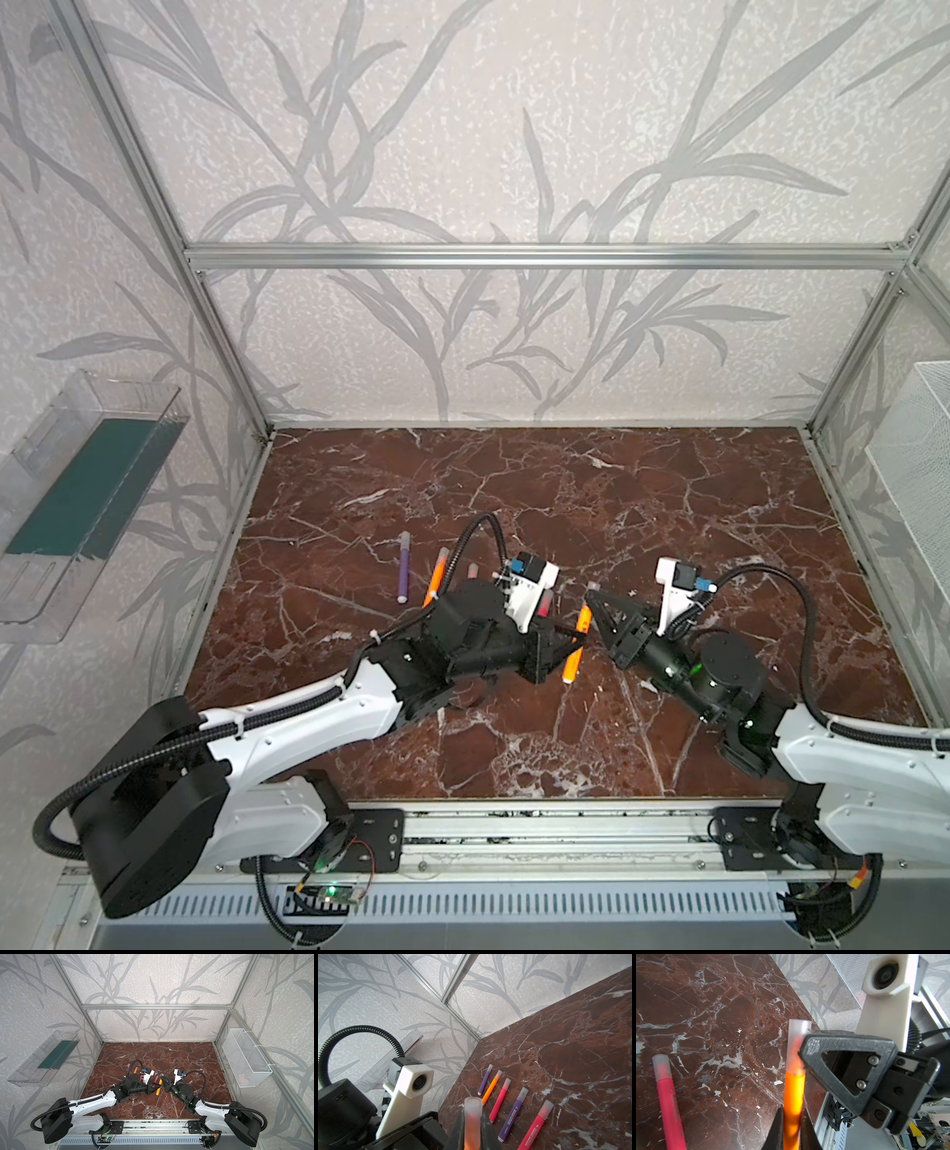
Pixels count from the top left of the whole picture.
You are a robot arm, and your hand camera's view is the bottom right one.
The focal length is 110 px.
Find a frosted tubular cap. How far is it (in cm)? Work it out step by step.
Pixel: (797, 1049)
Edges: (794, 1075), (800, 1019)
Apparent span = sqrt((800 - 794)^2 + (1075 - 1019)^2) = 56 px
Actual span: about 3.5 cm
Depth = focal length * actual span / apparent span = 110 * 3.5 / 56 = 6.9 cm
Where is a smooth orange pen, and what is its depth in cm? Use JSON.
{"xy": [793, 1103], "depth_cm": 7.7}
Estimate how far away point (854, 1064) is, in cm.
9.9
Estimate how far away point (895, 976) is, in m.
0.10
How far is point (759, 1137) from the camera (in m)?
0.21
